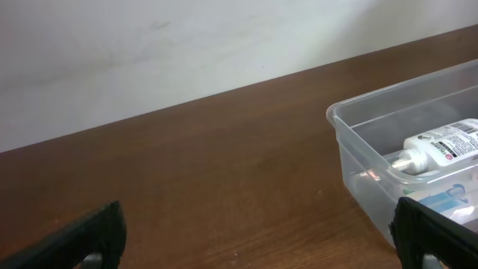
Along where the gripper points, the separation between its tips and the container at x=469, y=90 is 10in.
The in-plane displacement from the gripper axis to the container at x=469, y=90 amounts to 10in to the right and 2in down.
